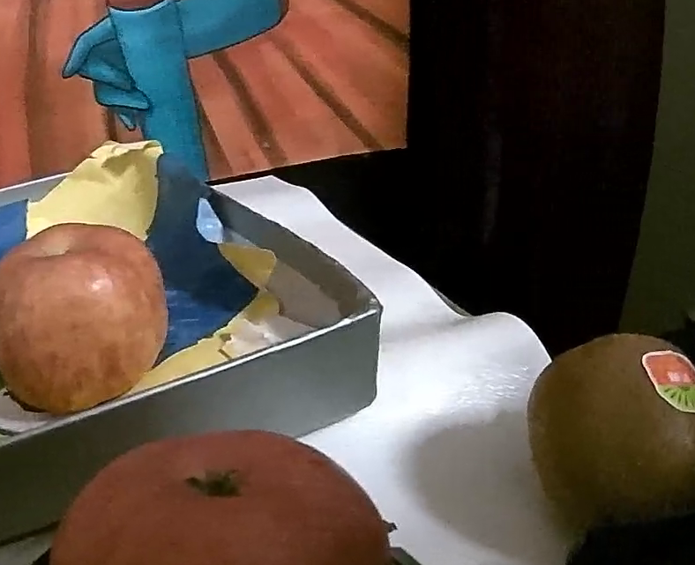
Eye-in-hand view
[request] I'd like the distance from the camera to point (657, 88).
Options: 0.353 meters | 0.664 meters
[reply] 0.664 meters
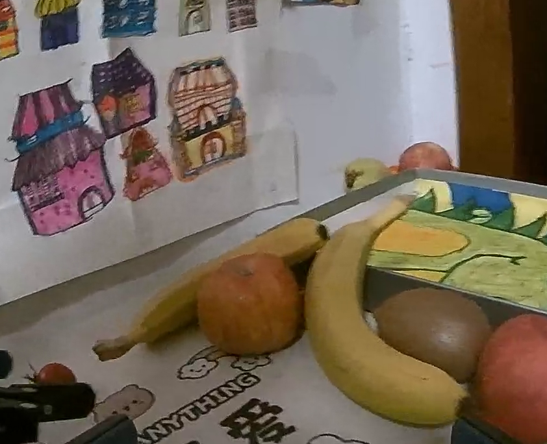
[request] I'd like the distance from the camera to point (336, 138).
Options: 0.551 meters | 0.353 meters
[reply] 0.551 meters
